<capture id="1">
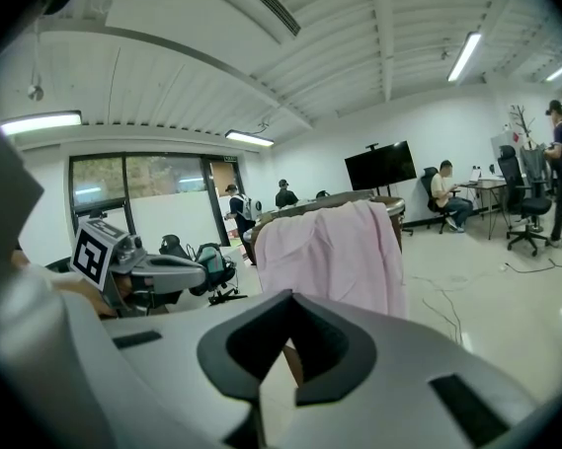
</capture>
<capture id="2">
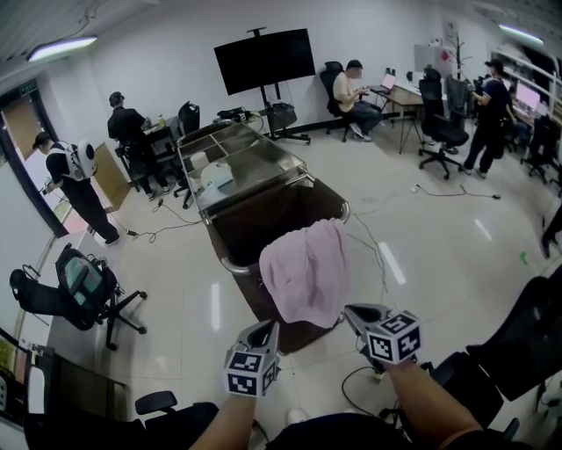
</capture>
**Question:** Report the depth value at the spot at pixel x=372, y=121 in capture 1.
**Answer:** ~2.40 metres

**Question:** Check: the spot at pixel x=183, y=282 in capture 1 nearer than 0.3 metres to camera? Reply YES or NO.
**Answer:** YES

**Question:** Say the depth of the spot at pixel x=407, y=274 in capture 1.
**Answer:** ~1.38 metres

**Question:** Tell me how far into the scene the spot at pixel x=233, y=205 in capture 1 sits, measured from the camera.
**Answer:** ~2.85 metres

